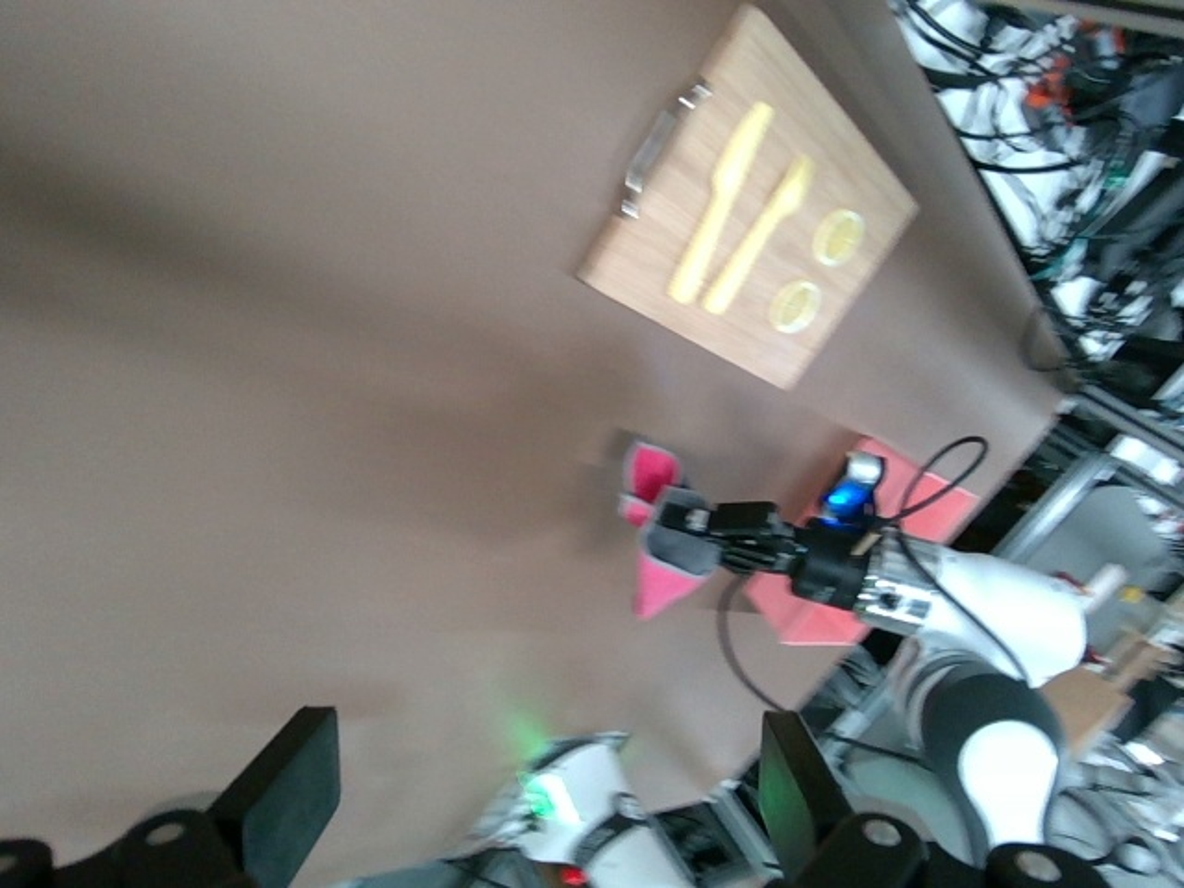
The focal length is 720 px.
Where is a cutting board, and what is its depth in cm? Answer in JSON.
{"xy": [750, 69], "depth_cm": 54.9}
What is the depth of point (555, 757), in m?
1.083
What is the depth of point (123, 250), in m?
0.407
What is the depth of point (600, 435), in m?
0.717
